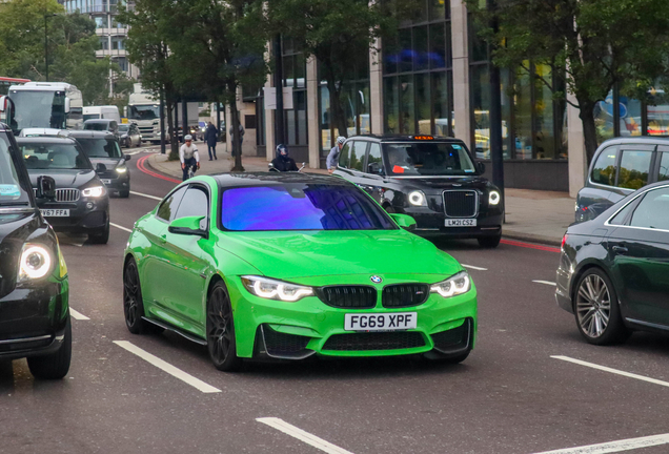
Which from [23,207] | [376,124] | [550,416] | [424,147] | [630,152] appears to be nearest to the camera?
[550,416]

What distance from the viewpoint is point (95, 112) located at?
7800 cm

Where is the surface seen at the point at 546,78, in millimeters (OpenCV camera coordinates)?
(5710, -4010, 31438)

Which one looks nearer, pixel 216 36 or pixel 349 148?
pixel 349 148

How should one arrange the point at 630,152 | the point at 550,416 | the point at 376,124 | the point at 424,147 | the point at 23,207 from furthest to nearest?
1. the point at 376,124
2. the point at 424,147
3. the point at 630,152
4. the point at 23,207
5. the point at 550,416

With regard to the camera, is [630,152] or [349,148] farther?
[349,148]

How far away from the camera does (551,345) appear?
9508mm

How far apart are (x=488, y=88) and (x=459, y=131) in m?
2.02

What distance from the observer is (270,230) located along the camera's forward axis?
8.77 m

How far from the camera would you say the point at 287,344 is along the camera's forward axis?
7797 mm

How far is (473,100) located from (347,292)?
27.7 meters

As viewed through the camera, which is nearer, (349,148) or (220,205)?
(220,205)

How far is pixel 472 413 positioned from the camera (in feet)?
22.5

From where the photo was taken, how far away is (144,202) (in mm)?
29703

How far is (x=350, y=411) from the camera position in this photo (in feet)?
22.7

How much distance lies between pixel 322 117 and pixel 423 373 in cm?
3795

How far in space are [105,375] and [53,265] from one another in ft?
3.82

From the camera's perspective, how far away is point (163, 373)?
820 cm

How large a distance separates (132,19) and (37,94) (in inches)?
343

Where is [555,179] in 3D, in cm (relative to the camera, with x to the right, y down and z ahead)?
(586, -127, 3086)

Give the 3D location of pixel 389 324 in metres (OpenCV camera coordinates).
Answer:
(0.37, 0.65, 7.76)

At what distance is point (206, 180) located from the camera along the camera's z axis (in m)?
9.45

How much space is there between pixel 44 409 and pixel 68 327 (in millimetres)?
844
